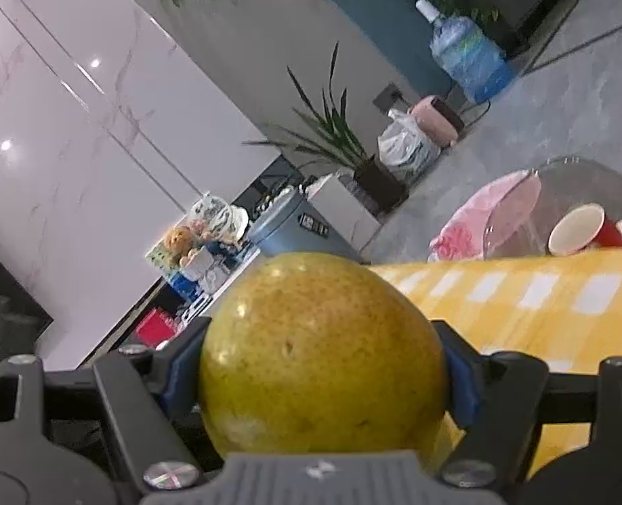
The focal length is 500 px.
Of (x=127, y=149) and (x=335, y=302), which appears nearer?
(x=335, y=302)

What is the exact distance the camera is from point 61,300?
74.38 inches

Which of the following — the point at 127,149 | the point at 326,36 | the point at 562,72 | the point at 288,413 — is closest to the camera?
the point at 288,413

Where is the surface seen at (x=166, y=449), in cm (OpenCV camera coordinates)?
(-2.0, 2.8, 6.5)

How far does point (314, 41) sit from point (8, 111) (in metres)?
1.451

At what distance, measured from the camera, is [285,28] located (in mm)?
2249

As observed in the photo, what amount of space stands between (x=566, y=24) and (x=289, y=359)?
2628 mm

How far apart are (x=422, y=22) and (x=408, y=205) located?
3.798ft

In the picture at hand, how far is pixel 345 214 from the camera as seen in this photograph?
6.510ft

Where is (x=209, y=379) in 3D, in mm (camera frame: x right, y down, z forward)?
(-22, 28, 107)

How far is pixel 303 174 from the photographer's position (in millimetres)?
2243

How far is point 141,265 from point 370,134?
1.222 m

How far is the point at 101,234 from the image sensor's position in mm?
1954

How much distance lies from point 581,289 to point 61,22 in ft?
7.553

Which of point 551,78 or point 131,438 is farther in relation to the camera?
point 551,78

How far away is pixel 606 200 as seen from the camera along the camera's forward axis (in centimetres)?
59.7

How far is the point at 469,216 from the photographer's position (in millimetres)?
930

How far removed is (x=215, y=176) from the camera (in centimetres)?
212.2

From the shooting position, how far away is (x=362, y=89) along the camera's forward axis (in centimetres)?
238.0

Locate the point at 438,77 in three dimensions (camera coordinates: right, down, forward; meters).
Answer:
(0.670, -0.911, 2.504)

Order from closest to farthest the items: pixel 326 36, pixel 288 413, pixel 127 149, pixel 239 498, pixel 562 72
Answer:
1. pixel 239 498
2. pixel 288 413
3. pixel 562 72
4. pixel 127 149
5. pixel 326 36

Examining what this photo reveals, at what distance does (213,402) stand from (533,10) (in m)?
2.930

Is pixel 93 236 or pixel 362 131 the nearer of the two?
pixel 93 236
